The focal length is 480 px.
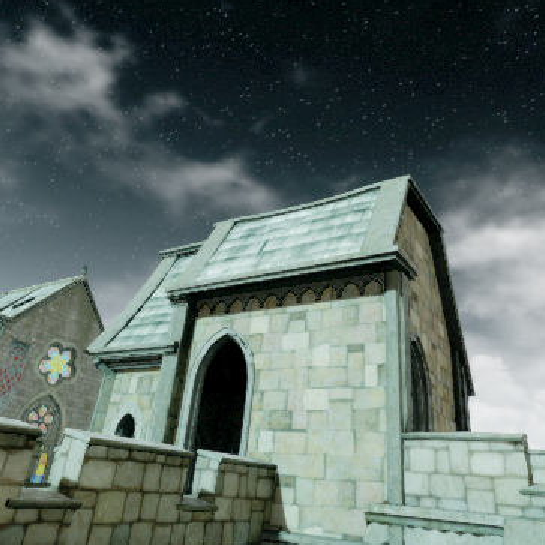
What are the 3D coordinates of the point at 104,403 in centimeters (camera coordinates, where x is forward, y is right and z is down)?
(1451, -486, 377)

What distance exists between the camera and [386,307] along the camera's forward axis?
10690 mm

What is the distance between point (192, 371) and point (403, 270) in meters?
6.18

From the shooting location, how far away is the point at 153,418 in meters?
12.8

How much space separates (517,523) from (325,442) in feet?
12.6

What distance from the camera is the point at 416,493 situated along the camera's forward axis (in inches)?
357

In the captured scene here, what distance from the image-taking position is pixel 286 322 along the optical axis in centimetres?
1213

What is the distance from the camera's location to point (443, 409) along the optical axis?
13.3m

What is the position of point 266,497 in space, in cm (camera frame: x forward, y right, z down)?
(1041, -9, 467)

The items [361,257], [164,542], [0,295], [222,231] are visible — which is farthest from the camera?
[0,295]

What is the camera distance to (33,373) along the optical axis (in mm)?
41515

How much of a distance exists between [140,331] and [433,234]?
9.54m

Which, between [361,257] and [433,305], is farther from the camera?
[433,305]

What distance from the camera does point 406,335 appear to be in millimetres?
10440

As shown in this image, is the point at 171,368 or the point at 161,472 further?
the point at 171,368

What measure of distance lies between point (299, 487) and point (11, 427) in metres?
6.18

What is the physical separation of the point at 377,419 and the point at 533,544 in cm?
333

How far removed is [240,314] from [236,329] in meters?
0.41

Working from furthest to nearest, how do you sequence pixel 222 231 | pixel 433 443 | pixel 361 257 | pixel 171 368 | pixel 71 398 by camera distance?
pixel 71 398 > pixel 222 231 > pixel 171 368 > pixel 361 257 > pixel 433 443

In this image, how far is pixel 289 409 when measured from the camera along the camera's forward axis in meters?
11.2

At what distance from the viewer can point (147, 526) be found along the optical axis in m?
7.78

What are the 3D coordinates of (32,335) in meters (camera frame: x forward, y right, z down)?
(41.77, -20.15, 5.23)

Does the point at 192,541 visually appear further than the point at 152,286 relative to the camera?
No
